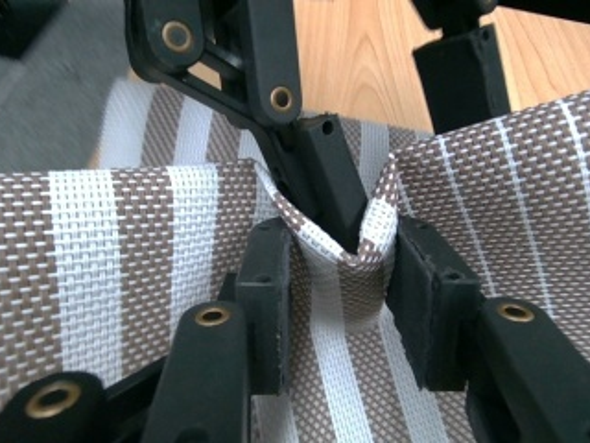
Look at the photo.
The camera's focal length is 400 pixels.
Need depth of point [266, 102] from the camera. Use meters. 0.084
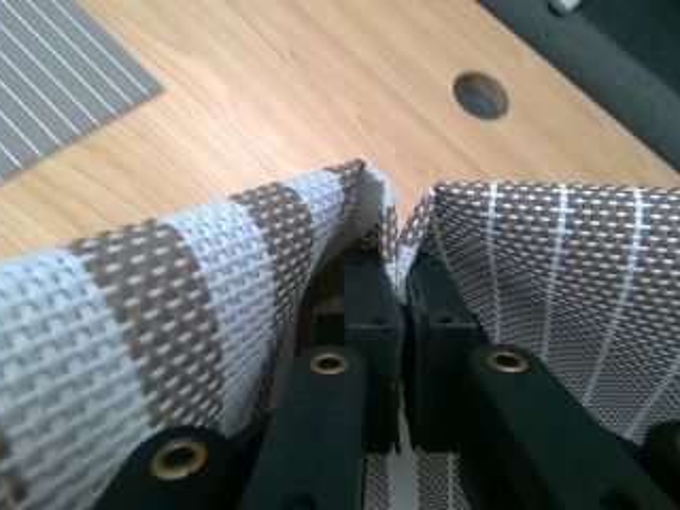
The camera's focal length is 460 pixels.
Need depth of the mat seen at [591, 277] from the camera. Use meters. 0.092
